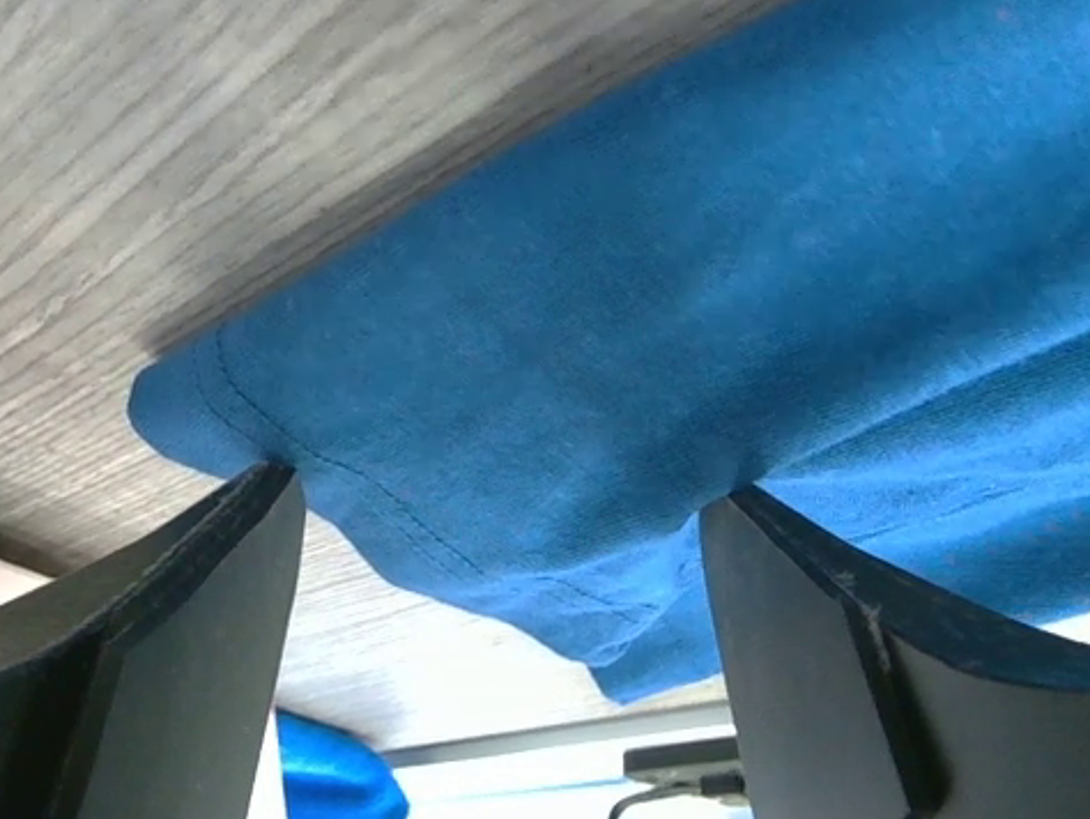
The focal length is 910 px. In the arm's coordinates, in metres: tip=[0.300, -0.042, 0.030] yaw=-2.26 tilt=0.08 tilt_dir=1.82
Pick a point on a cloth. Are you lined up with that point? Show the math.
Cloth: at (341, 792)
Going straight down, the gripper lands at: (499, 481)
Gap right in the picture ~ -0.069 m
Gap up in the picture ~ -0.286 m
Picture right, in the arm's axes = (cos(yaw), sin(yaw)) = (cos(-2.26), sin(-2.26)) = (-0.636, -0.772)
Picture up, in the arm's axes = (-sin(yaw), cos(yaw)) = (0.772, -0.636)
Move = gap right * picture right + gap up * picture up = -0.069 * (-0.636, -0.772) + (-0.286) * (0.772, -0.636) = (-0.177, 0.235) m
New position = tip + move = (0.300, -0.042) + (-0.177, 0.235) = (0.123, 0.193) m
Distance to move = sqrt((-0.177)**2 + 0.235**2) = 0.294 m
Lined up (within 0.02 m)? 0.294 >= 0.02, so no
